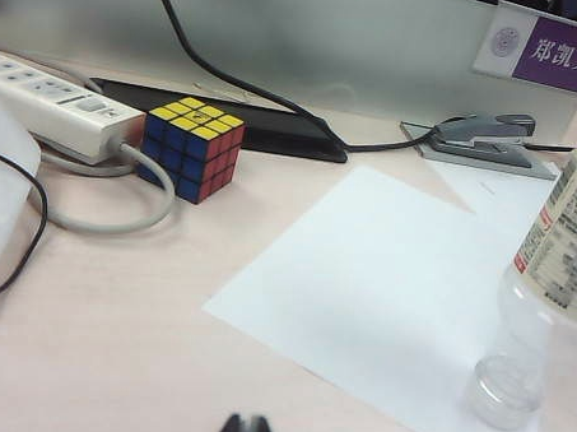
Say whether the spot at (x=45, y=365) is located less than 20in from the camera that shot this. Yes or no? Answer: yes
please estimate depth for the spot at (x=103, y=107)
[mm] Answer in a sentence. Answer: The estimated depth of the spot at (x=103, y=107) from the camera is 457mm.
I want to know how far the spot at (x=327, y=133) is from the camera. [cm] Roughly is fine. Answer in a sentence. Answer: Seen from the camera, the spot at (x=327, y=133) lies at a depth of 61cm.
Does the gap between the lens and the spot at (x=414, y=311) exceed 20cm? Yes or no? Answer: yes
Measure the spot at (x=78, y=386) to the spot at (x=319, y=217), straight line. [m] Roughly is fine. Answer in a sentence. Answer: The actual distance between the spot at (x=78, y=386) and the spot at (x=319, y=217) is close to 0.25m.
